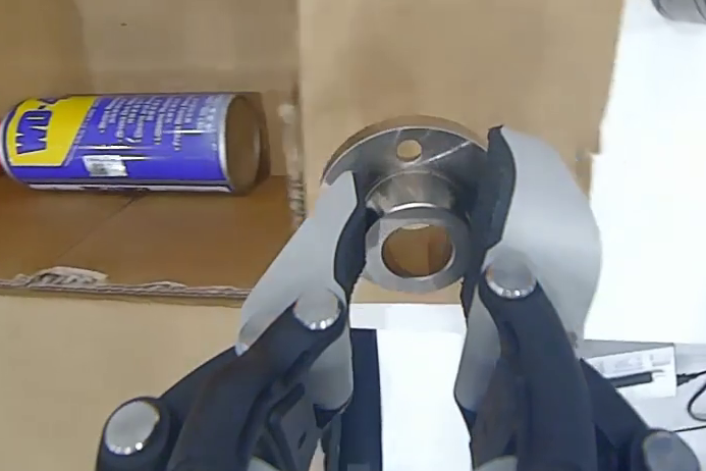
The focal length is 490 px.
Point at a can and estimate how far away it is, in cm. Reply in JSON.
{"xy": [133, 139], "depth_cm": 30.2}
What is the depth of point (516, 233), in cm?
9.7
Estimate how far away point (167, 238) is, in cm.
28.2
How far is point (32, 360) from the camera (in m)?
0.240
